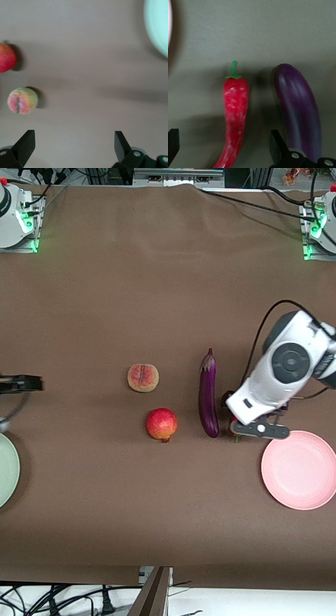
In the camera on the hand, the purple eggplant near (298, 109) is how much up or down from the gripper center line, in cm?
Up 2.3cm.
Where is the purple eggplant near (298, 109) left-right relative to the gripper fingers, and how far, in cm?
Right 8.3cm.
Report the red chili pepper near (235, 112)'s offset above or below the gripper's aim line in the end effector's frame. In cm, please.
Up 1.8cm.
